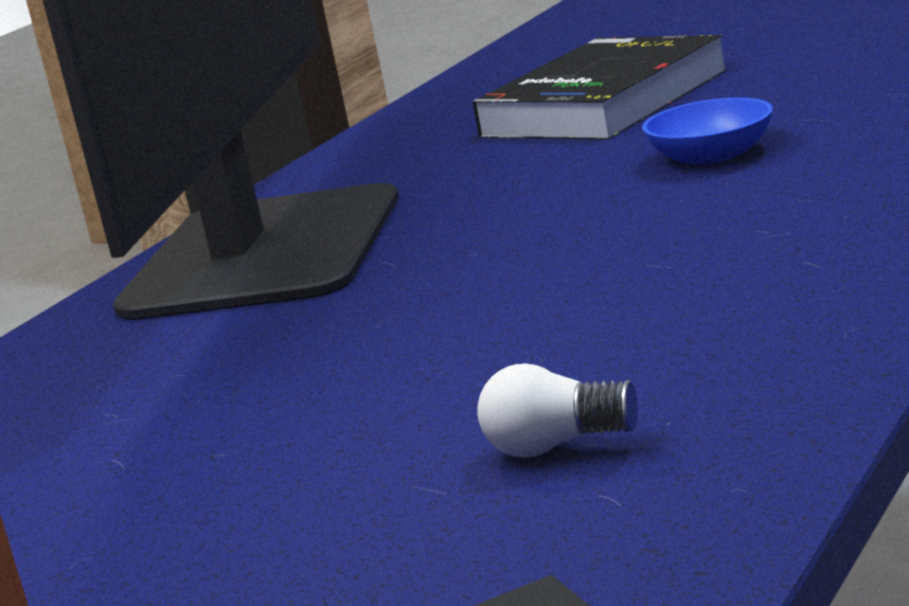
Which sits closer to the camera, the bulb at (550, 409) or the book at (599, 87), in this frame?
bulb
From the camera, how far is the monitor at (186, 117) in meters?
1.17
Let me know the depth of the bowl at (706, 123). Measure in meters.
1.36
please estimate depth for point (83, 258)
Measure in meters.
3.91
Please tell me the depth of point (531, 91) as seen from the camera. Measure in meters.
1.48
what is distance between point (294, 194) and the book at (599, 87)
Measure in meters.
0.26
What distance is point (325, 291) from the camera at in meters?
1.20
